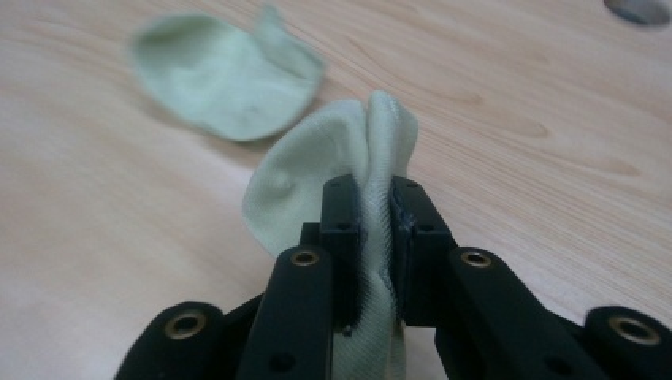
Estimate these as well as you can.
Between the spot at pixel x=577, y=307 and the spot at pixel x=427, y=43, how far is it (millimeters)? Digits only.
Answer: 180
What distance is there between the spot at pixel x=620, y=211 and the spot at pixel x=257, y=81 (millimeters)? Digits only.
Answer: 205
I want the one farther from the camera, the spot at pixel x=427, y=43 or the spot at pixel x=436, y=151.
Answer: spot at pixel x=427, y=43
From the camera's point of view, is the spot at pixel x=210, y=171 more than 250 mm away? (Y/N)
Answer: N
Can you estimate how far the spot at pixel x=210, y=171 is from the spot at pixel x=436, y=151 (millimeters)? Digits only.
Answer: 122
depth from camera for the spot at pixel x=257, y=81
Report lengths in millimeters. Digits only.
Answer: 192
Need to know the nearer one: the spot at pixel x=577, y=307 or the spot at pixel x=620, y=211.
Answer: spot at pixel x=577, y=307
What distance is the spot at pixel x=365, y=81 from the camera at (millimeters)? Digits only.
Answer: 215
